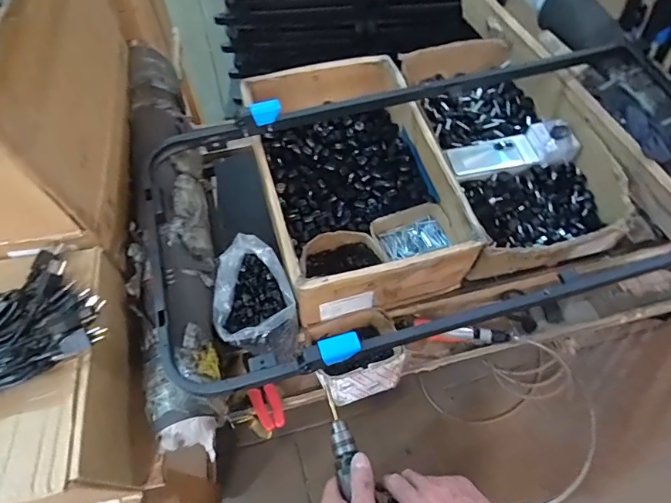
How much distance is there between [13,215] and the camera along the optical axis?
2.043ft

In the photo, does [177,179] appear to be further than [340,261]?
No

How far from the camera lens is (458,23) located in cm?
147.6

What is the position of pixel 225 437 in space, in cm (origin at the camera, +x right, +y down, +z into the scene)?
(-34.0, 57.6, 141.8)

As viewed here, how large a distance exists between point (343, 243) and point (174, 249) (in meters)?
0.334

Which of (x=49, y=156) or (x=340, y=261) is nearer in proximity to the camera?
(x=49, y=156)

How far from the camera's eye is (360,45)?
1.716 m

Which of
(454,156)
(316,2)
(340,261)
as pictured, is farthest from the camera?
(316,2)

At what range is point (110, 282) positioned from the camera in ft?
2.398

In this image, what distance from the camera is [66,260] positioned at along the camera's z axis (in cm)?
68.3

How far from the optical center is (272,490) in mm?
1367

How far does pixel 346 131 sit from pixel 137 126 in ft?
1.494

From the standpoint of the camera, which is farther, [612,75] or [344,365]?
[612,75]

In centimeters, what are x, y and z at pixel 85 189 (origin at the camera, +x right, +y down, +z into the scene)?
(-37.5, -9.3, 68.6)

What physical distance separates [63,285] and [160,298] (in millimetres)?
138

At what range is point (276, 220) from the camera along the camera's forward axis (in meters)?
0.817

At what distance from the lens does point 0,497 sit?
21.41 inches

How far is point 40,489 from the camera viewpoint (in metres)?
0.549

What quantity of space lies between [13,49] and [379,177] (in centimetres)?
68.3

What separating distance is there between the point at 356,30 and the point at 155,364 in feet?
4.751

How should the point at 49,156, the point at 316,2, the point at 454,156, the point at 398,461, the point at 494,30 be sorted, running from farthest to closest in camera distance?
1. the point at 316,2
2. the point at 398,461
3. the point at 494,30
4. the point at 454,156
5. the point at 49,156

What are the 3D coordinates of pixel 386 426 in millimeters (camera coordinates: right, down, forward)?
(163, 561, 1467)

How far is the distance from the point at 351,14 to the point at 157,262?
1.323 m
